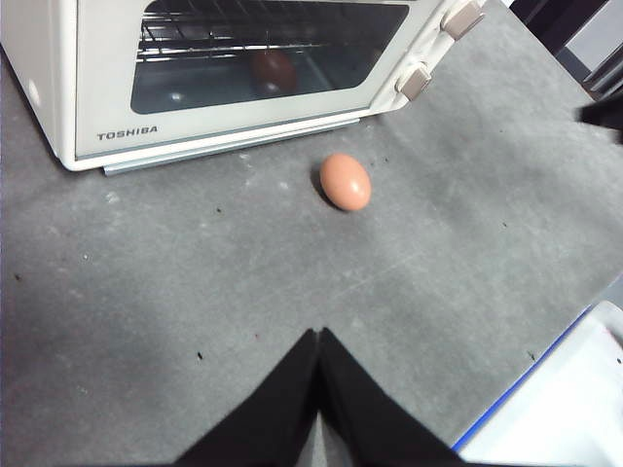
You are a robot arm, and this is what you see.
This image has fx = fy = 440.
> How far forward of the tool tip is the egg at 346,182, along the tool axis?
29.5 cm
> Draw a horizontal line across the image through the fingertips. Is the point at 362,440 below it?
Yes
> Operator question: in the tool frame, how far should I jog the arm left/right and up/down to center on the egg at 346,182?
Right by 2.4 cm / down by 2.7 cm
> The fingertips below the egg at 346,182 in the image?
Yes
